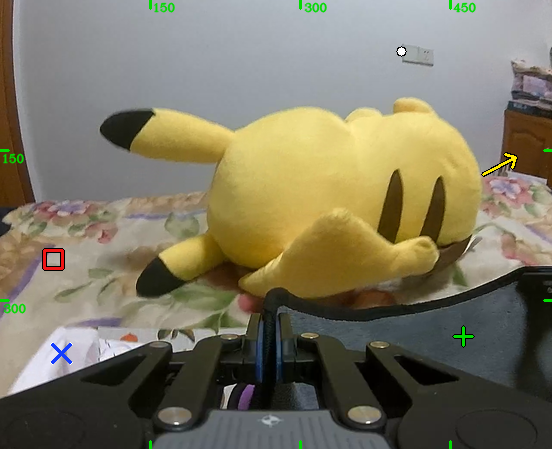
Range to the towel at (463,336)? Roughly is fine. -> The depth is 201 mm.
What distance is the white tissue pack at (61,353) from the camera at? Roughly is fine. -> Somewhere near 157 mm.
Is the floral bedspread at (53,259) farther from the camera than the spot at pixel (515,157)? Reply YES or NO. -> NO
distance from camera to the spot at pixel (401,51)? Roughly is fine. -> The depth is 1285 mm.
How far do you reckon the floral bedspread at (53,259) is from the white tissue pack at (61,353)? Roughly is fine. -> 387 mm or so.
